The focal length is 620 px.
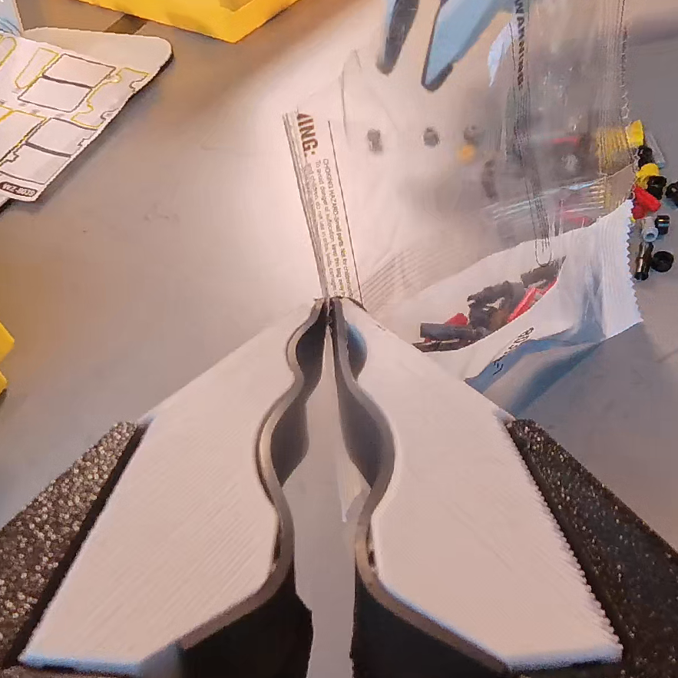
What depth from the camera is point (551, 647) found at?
0.209ft

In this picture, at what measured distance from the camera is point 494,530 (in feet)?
0.256

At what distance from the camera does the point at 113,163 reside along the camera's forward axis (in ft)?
1.167

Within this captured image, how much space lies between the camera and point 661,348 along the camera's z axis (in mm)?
215

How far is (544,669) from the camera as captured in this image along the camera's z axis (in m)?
0.062

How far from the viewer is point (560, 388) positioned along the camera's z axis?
21.2 centimetres

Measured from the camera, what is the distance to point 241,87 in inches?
15.17

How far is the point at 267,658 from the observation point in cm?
7.1

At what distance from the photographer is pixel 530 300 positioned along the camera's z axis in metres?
0.188
